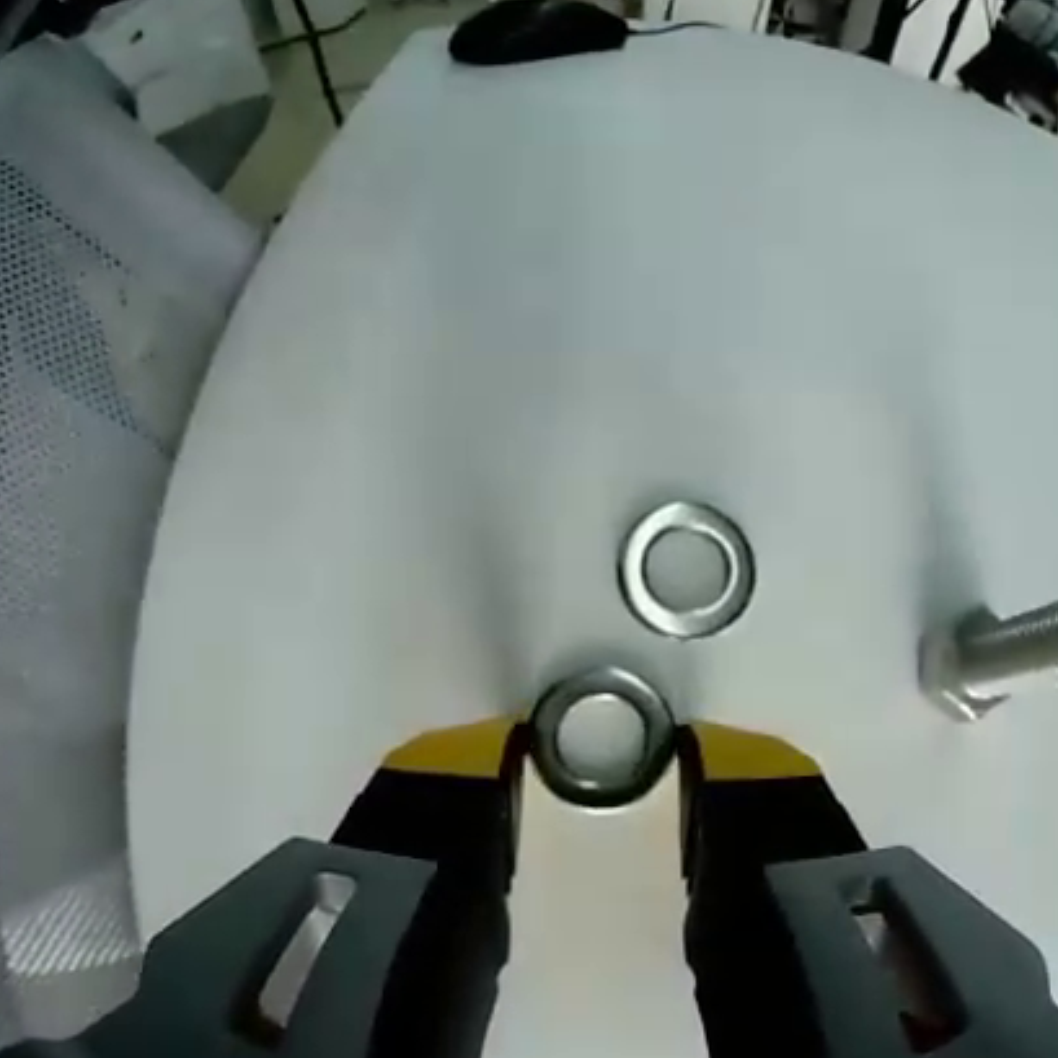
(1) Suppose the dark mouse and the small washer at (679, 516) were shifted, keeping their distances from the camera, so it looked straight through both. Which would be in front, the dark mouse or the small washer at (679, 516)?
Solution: The small washer.
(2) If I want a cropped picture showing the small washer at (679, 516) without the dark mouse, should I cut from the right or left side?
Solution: Left.
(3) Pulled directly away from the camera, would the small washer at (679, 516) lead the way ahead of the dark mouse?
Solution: No.
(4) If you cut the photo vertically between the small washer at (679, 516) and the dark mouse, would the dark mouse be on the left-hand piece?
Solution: Yes.
